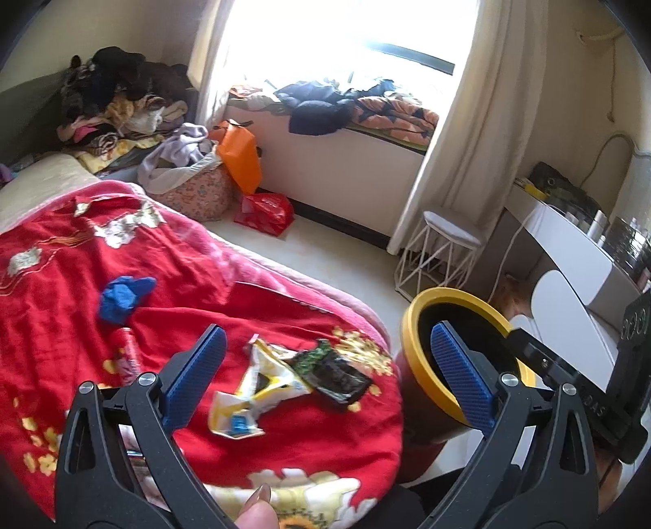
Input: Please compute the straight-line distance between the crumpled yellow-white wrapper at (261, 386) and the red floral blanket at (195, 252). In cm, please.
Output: 24.2 cm
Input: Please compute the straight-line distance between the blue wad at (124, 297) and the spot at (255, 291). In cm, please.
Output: 17.3 cm
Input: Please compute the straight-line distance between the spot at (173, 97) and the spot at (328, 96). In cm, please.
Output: 106.1 cm
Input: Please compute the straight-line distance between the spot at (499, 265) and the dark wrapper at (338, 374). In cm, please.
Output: 144.6 cm
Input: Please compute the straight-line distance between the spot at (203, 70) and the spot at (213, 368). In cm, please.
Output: 189.9 cm
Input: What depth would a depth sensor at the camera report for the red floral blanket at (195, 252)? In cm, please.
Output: 35.3 cm
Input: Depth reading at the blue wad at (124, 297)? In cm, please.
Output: 21.9 cm
